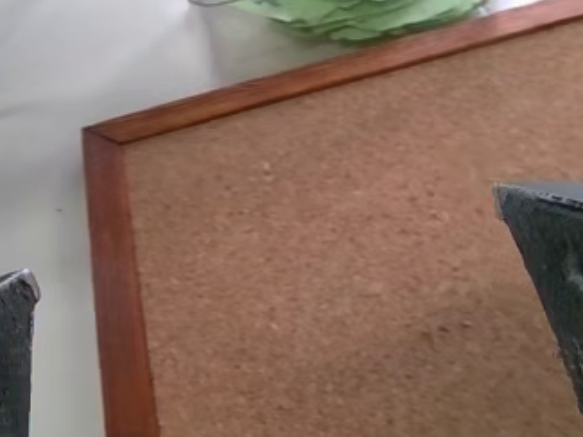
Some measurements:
depth at the surface at (61, 22) ... 39.4 cm.
measured depth of the surface at (539, 149) ... 29.3 cm.
depth at the surface at (318, 183) ... 29.1 cm.
the surface at (427, 203) depth ... 28.1 cm.
depth reading for the surface at (88, 108) ... 34.1 cm.
direct distance the surface at (574, 65)–the surface at (427, 203) ... 10.3 cm.
Euclidean distance the surface at (318, 183) to the surface at (61, 22) ... 20.2 cm.
